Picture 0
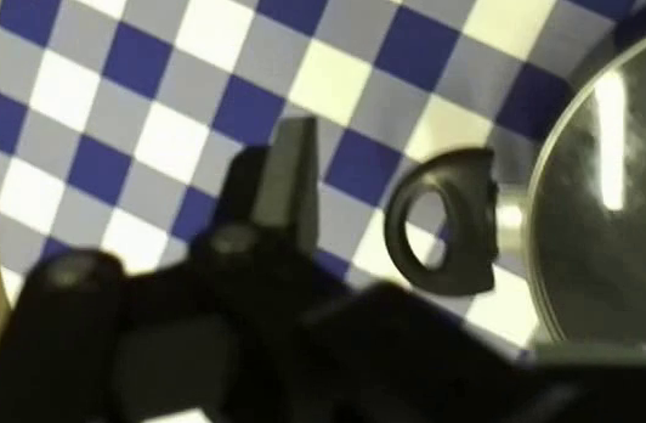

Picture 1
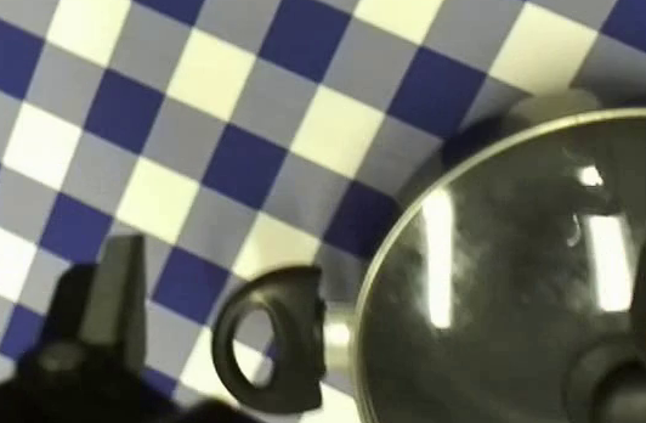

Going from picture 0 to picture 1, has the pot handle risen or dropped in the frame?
dropped
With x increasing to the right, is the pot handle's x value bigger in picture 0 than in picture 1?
yes
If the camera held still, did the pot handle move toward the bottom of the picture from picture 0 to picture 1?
yes
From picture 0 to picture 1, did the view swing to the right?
yes
